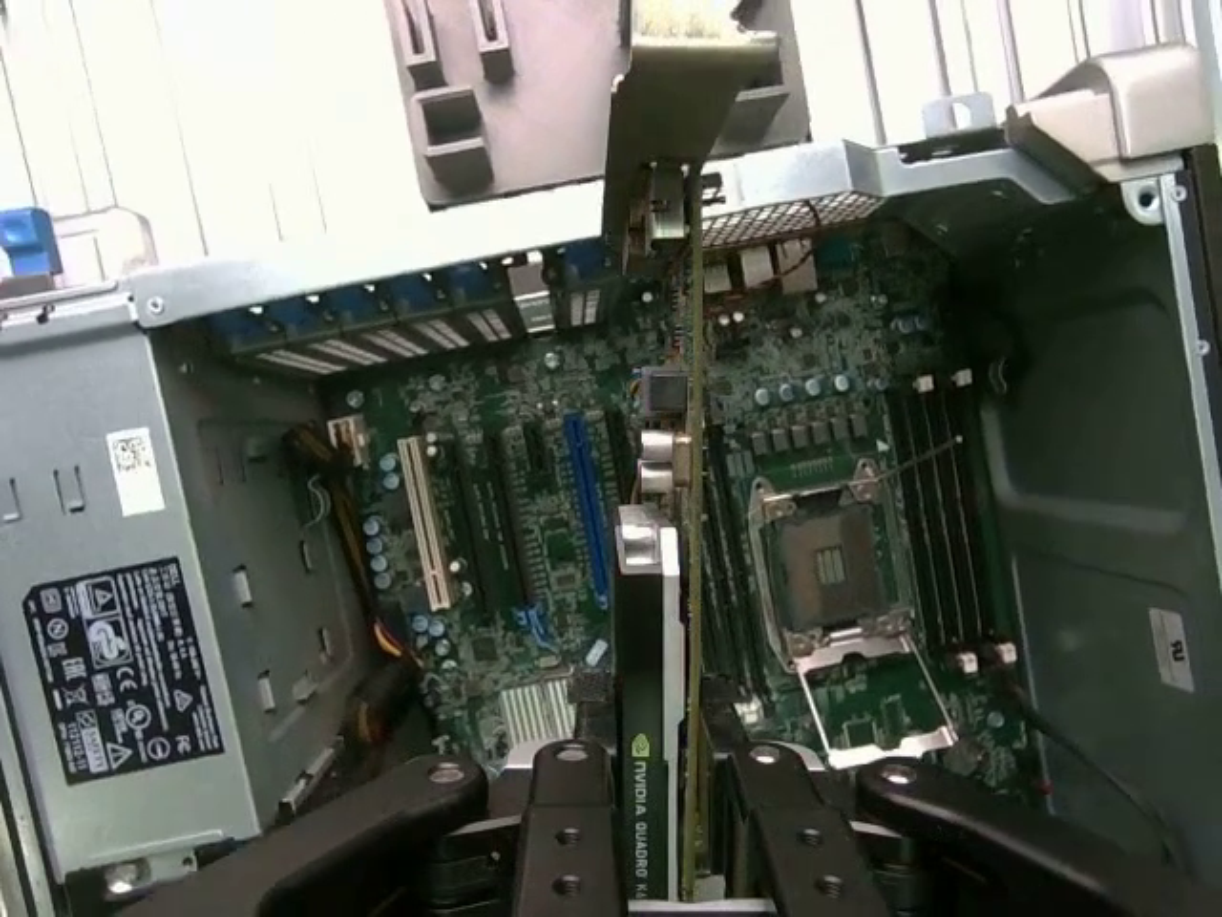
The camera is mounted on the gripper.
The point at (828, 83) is 0.0 cm above the table.
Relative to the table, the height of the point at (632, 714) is 25.7 cm.
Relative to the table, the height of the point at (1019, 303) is 5.5 cm.
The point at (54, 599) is 15.0 cm above the table.
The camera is 38.8 cm above the table.
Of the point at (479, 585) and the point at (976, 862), the point at (976, 862) is higher.
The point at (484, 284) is 12.3 cm above the table.
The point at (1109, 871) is 30.9 cm above the table.
